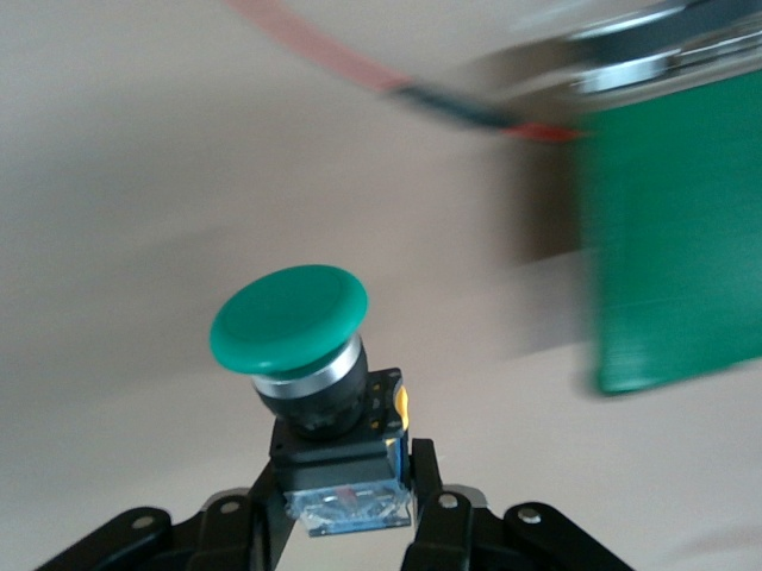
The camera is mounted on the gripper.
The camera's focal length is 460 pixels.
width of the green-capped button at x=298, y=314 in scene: 4 cm.
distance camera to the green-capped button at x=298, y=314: 11 cm.
